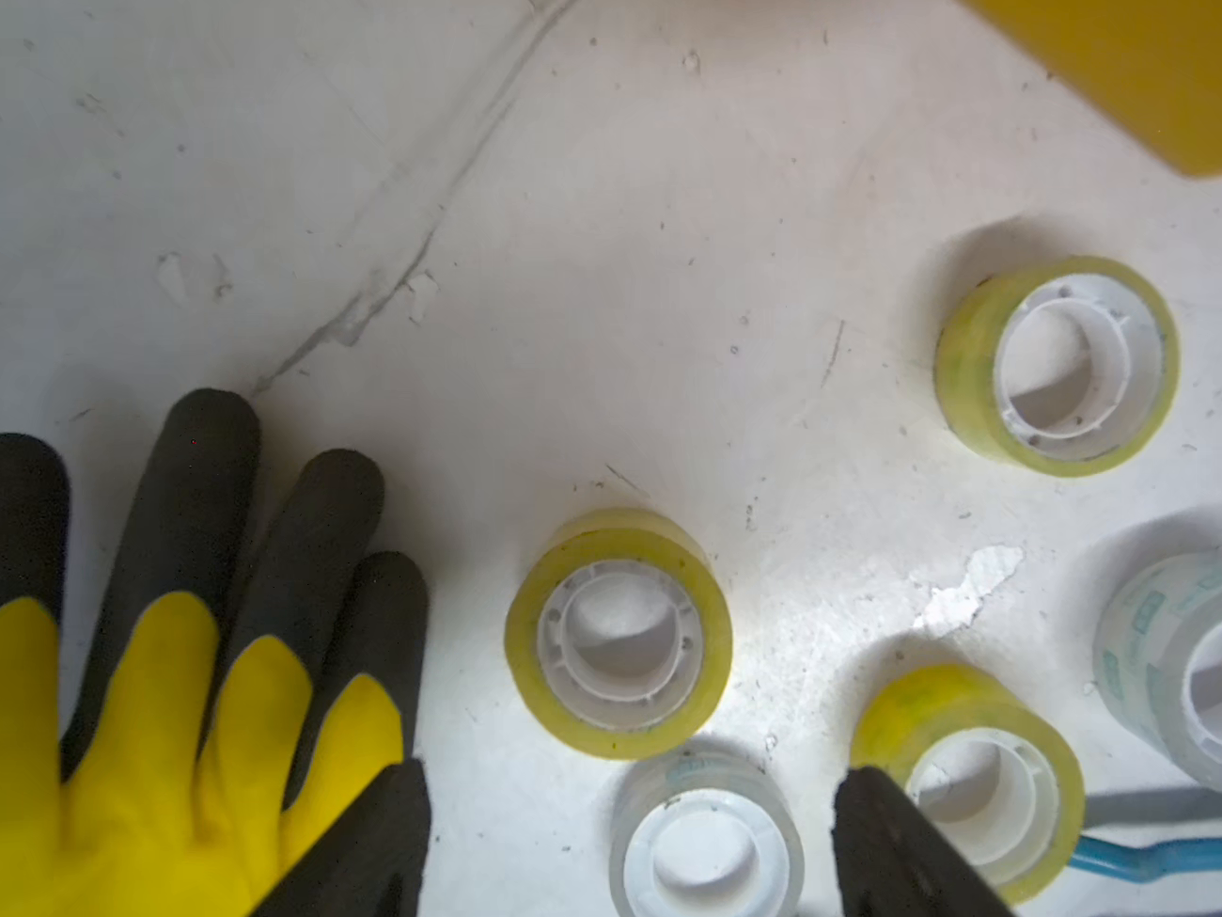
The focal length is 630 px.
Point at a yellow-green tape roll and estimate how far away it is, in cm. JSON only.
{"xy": [620, 618], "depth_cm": 15.2}
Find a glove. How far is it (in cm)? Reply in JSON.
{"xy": [31, 872], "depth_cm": 12.3}
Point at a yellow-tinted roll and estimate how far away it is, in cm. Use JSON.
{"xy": [947, 727], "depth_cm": 13.9}
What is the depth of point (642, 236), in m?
0.14
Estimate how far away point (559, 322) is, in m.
0.14
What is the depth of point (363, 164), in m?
0.14
